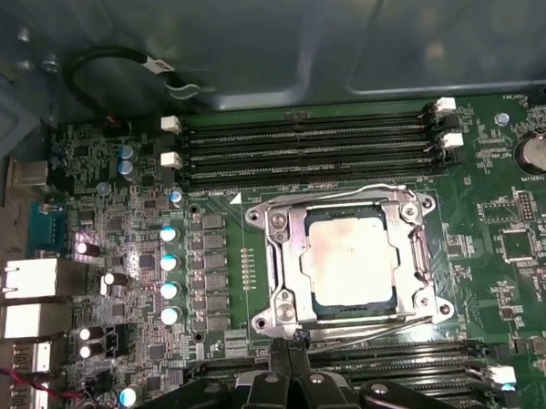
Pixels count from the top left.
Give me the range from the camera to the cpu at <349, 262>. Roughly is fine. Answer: Around 18 cm
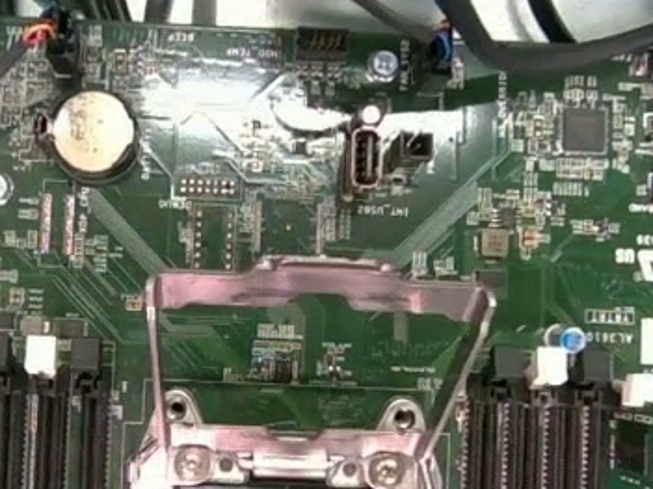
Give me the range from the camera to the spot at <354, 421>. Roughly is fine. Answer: Around 18 cm
